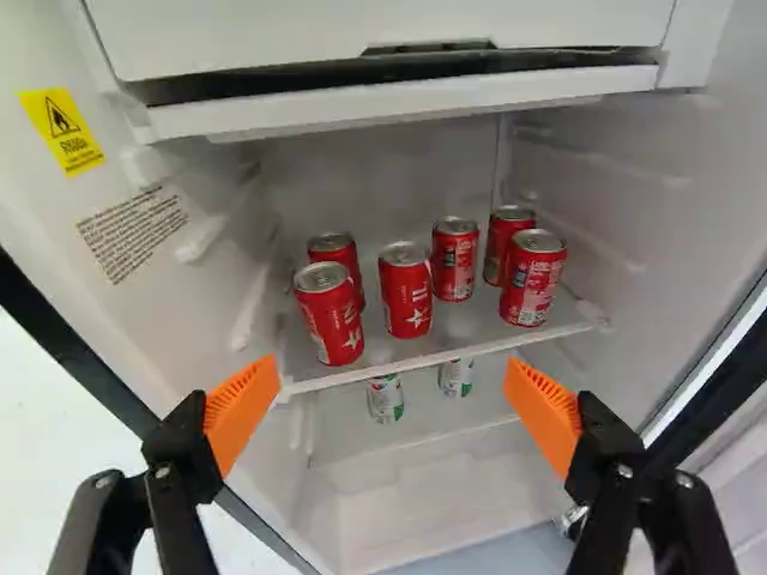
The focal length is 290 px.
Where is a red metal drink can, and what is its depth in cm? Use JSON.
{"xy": [326, 292], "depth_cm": 26.1}
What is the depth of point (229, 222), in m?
0.27
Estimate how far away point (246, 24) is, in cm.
13.6
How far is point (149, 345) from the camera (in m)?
0.15
